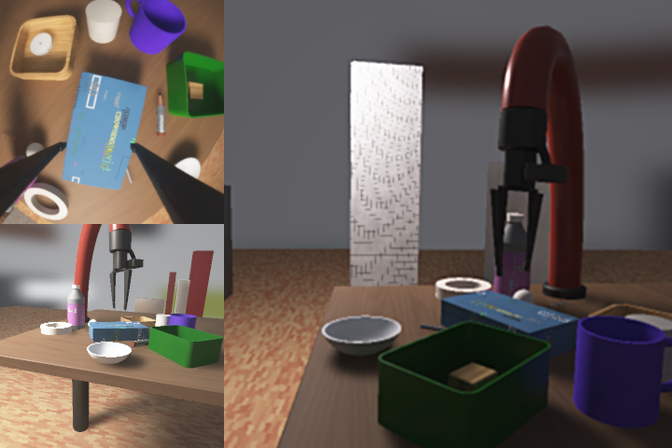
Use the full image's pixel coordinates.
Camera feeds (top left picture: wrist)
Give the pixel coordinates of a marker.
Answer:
[161, 117]

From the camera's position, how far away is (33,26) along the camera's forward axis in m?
0.189

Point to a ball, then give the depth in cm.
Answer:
[34, 148], 19.2 cm

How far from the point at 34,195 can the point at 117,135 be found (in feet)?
0.898

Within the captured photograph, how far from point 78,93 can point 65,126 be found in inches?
3.15

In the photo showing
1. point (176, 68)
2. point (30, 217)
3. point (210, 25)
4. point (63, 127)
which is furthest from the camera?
point (30, 217)

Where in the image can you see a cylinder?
[103,19]

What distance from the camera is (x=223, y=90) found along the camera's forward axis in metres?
0.219

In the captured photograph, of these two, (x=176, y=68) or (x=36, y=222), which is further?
(x=36, y=222)

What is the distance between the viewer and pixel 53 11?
8.12 inches

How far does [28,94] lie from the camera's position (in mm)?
216

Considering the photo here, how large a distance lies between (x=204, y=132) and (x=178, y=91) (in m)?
0.160

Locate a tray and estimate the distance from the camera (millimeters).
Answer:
(53, 56), 213 millimeters

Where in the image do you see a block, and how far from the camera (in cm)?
[195,91], 21.7 cm

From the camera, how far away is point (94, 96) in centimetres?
18.6

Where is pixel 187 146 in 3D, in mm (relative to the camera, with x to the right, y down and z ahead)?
(181, 84, 257)

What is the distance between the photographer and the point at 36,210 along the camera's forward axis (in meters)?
0.208

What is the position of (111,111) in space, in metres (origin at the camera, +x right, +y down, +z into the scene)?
(-0.001, -0.001, 0.190)

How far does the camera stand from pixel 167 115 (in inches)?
9.68

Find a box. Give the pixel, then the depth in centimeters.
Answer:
(103, 130), 19.1 centimeters

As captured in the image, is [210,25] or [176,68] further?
[210,25]

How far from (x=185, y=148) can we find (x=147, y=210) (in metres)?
0.194

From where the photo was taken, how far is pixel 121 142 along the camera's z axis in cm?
19.5
